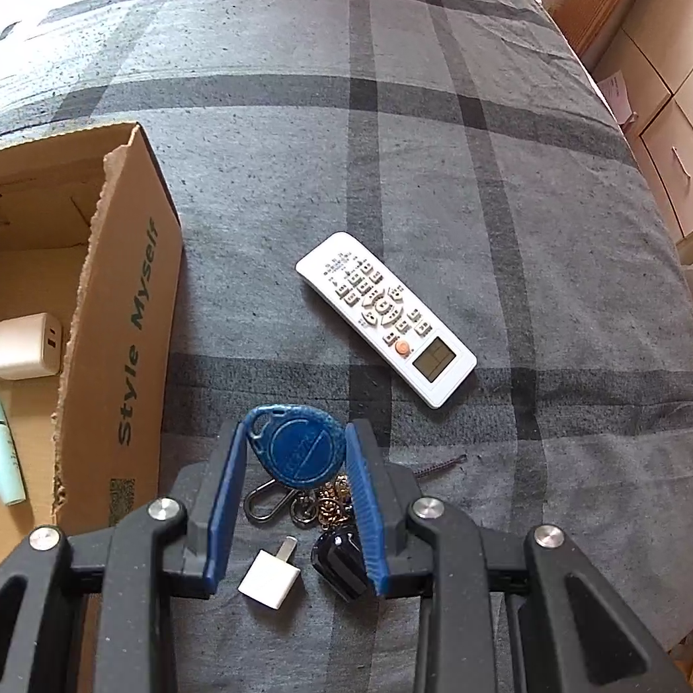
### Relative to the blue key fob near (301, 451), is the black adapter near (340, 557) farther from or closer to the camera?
farther

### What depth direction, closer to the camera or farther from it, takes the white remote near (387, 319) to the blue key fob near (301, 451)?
closer

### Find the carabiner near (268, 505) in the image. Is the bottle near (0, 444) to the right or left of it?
left

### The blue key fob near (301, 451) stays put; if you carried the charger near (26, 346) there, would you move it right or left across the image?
right

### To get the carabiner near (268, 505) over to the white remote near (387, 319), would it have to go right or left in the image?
right

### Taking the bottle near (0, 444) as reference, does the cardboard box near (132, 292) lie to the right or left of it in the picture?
right

